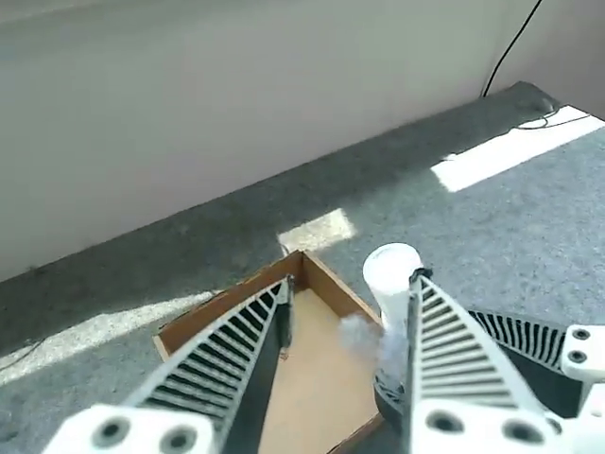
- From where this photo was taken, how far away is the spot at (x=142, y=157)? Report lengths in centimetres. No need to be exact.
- Estimated at 45 cm.
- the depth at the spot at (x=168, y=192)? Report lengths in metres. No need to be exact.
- 0.49 m, roughly.
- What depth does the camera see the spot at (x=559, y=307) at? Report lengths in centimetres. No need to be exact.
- Around 39 cm.
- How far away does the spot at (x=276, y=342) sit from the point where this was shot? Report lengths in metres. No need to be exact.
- Roughly 0.12 m.
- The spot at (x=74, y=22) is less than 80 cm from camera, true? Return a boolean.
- true
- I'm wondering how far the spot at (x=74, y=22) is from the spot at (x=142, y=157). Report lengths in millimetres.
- Somewhere around 138 mm.
